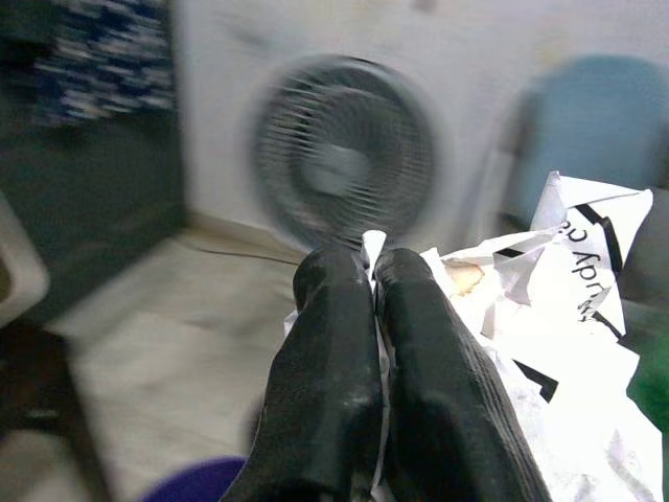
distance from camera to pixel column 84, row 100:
96 cm.
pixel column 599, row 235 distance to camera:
12 cm.
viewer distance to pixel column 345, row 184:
53 cm.
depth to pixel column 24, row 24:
78 cm.
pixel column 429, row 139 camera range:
50 cm.
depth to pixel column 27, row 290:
50 cm.
